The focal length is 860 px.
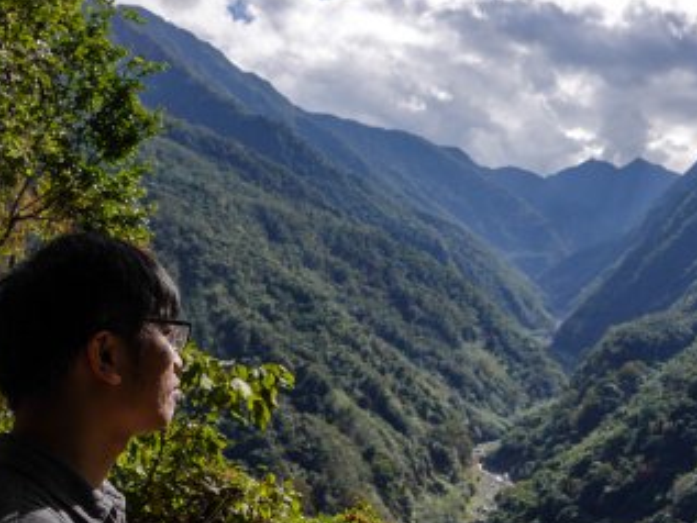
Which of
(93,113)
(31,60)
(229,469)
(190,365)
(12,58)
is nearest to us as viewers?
(190,365)

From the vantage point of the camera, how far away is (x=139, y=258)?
2118 millimetres

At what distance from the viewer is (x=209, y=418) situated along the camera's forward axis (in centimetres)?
580

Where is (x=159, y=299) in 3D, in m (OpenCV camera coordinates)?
(-0.45, 0.09, 2.14)

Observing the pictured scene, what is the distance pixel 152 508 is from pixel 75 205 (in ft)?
25.3

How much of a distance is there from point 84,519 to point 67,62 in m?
11.9

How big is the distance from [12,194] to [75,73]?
6.64 feet

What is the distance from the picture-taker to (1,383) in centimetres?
195

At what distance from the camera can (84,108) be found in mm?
13170

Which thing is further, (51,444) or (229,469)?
(229,469)

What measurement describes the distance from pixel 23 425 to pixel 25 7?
8334mm

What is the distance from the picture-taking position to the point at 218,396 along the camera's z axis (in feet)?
17.6

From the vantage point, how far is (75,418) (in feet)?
6.44

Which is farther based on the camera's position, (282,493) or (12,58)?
(12,58)

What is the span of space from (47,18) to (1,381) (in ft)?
30.1

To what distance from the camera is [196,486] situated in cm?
595

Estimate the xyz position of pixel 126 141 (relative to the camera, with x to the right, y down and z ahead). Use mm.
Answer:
(-3426, -1870, 13816)

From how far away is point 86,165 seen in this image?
503 inches

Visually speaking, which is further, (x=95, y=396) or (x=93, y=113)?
(x=93, y=113)

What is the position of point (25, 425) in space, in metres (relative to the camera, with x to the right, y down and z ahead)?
(-0.69, 0.35, 1.93)

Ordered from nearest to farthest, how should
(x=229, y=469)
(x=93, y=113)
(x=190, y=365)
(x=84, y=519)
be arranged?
(x=84, y=519) < (x=190, y=365) < (x=229, y=469) < (x=93, y=113)

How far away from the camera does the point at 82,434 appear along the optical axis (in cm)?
197

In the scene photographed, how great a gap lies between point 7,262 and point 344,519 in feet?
29.7
